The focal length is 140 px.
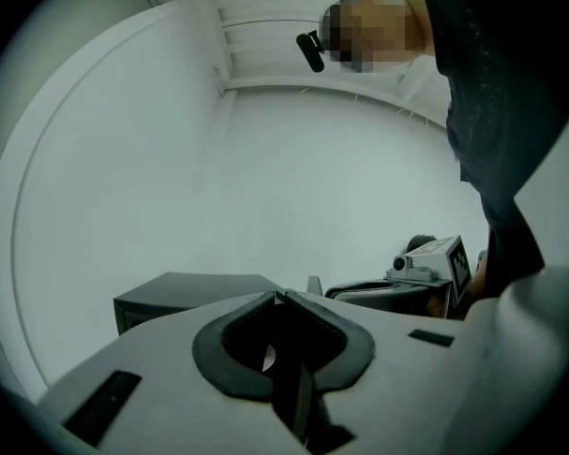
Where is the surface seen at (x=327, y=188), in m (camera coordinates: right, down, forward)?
(0.313, -0.281, 0.980)

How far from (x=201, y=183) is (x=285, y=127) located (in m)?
0.852

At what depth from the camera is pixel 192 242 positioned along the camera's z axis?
2.735 feet

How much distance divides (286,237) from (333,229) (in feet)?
1.050

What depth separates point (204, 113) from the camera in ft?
2.817

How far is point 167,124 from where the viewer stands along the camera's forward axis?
0.541m

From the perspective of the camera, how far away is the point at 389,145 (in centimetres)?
106.2

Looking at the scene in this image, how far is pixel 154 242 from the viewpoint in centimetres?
56.2

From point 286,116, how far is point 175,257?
4.729ft

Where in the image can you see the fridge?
(183, 292)

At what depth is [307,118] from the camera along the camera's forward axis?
1.103m

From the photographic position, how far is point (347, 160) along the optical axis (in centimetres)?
102.6

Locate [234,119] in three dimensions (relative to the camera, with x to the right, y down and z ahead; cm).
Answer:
(-46.7, -102.3, 109.0)

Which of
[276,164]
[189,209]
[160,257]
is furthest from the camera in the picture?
[276,164]

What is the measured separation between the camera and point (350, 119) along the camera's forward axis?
1110 mm

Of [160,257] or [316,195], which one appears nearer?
[160,257]

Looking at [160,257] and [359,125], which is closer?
[160,257]

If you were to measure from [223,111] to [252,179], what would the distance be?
2.783ft
